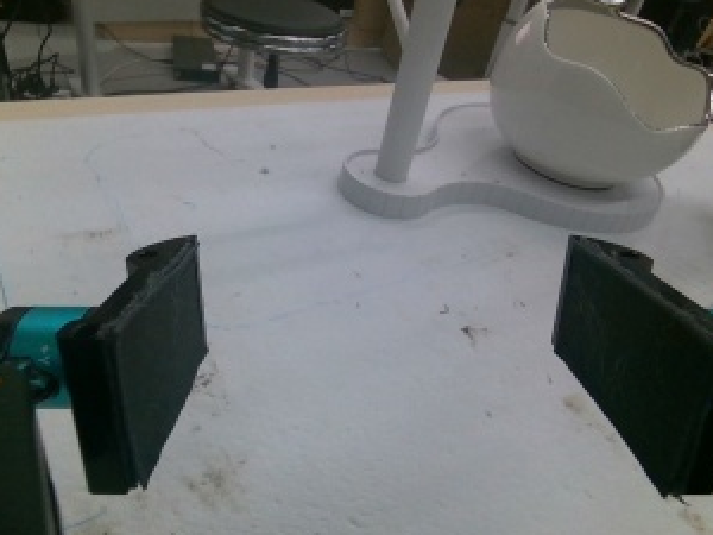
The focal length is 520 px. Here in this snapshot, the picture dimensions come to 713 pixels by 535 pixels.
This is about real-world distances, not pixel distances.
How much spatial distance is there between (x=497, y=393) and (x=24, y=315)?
0.579 ft

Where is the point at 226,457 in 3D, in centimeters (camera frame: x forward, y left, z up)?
(16.5, 4.2, -6.1)

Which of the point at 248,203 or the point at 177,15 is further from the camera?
the point at 177,15

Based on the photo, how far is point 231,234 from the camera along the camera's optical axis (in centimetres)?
25.6

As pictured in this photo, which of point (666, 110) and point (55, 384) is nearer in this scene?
point (55, 384)

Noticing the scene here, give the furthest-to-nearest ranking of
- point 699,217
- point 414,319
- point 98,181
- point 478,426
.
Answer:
point 699,217
point 98,181
point 414,319
point 478,426

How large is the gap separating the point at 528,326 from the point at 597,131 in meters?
0.132

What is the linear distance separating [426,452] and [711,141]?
1.729ft

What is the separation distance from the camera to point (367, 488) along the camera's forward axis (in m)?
0.167

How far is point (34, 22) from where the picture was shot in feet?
6.944

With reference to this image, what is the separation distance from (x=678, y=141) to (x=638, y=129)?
1.24 inches

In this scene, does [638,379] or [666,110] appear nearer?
[638,379]

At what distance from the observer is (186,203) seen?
10.60 inches

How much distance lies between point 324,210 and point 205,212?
6.5cm

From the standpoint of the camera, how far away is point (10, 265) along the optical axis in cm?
21.0

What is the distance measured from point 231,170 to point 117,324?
248 millimetres

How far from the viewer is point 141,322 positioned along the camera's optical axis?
0.248 feet

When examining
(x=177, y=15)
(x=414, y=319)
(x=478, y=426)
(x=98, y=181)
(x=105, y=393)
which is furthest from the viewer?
(x=177, y=15)

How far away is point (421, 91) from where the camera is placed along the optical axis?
27.5cm

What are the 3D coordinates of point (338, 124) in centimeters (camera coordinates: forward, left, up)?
(38.4, 1.4, 10.6)

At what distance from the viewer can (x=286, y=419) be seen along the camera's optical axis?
0.591 ft

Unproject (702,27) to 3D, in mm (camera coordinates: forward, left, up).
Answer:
(3523, -2315, 1613)

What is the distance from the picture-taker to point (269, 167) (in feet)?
1.036
